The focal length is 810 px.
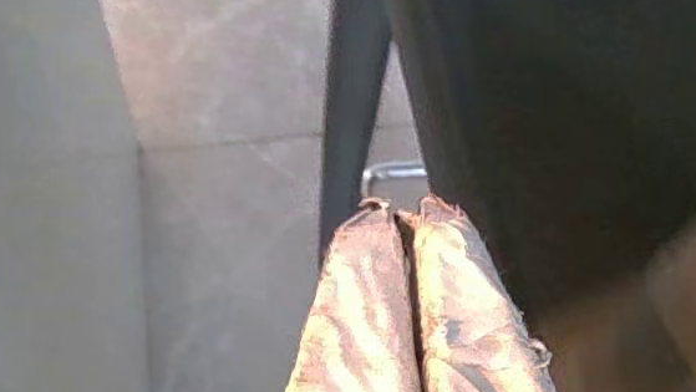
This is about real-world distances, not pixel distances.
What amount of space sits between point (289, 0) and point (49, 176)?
769mm

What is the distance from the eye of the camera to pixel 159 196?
3.254 feet

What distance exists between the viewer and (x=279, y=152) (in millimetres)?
1046

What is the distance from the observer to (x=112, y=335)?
2.160 ft

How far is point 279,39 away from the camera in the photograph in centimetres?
116.4

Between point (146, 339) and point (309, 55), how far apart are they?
48.0 centimetres

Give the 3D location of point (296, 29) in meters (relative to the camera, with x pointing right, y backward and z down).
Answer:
(-0.073, -1.180, -0.236)

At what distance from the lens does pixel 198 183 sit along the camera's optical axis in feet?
3.303

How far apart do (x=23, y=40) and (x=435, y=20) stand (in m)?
0.252

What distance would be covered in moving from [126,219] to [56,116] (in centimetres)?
30.1

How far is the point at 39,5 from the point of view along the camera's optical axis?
52.4 cm

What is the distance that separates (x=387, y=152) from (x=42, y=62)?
23.42 inches

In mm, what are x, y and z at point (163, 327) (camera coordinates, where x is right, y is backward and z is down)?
(-205, -886, 147)

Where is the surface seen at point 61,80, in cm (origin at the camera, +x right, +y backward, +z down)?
(-20.1, -57.1, -8.1)

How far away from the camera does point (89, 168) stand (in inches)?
25.56

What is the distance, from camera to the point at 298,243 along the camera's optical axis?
38.00 inches

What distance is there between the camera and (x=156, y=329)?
884 millimetres

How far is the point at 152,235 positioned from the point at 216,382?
206mm
